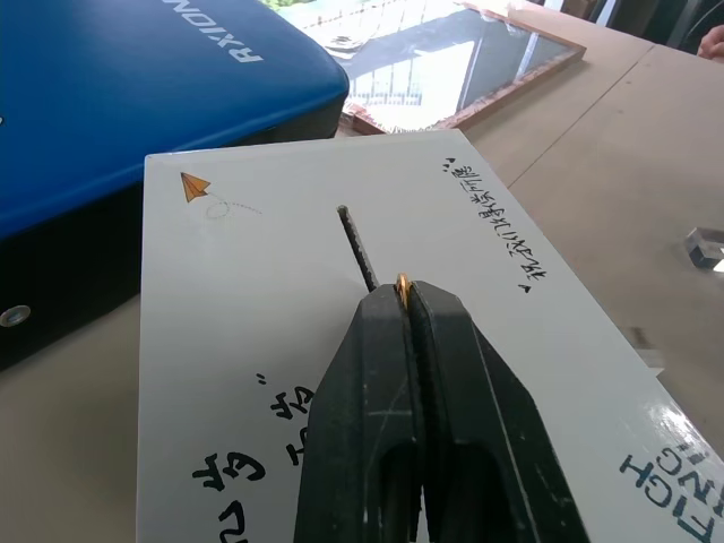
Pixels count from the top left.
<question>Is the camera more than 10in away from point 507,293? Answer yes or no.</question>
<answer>no</answer>
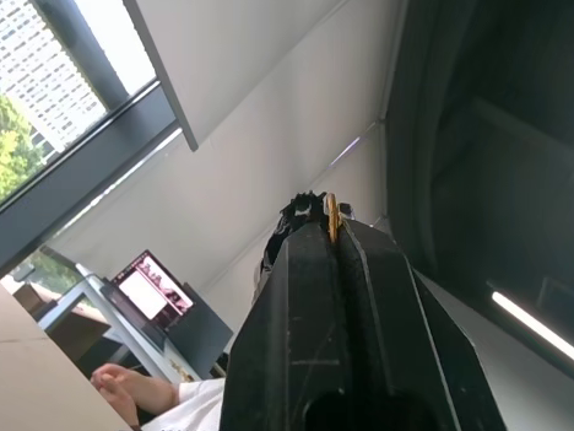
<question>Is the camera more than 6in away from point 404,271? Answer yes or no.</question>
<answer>no</answer>
